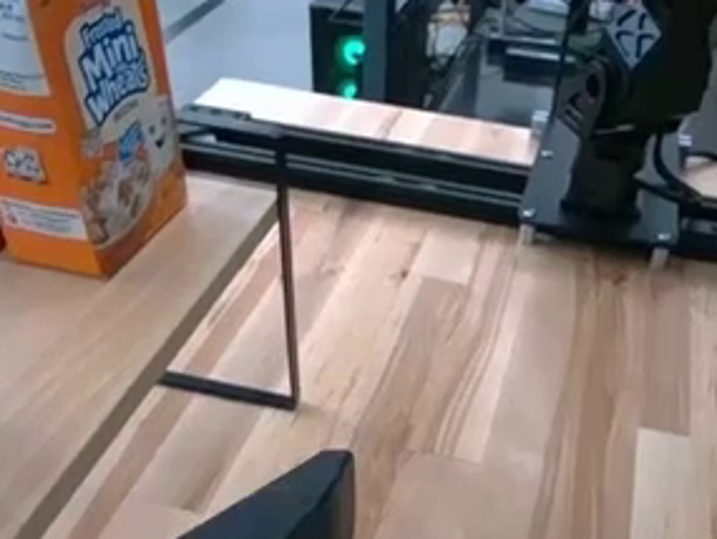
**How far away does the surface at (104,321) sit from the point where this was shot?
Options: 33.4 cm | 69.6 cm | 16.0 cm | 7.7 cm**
33.4 cm

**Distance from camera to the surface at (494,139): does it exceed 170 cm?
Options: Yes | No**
No

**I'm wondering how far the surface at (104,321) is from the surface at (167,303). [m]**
0.025 m

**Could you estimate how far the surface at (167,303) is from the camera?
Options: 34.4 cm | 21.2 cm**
34.4 cm

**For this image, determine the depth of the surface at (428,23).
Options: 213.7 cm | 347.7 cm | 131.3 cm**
213.7 cm

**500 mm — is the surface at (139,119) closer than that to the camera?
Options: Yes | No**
Yes

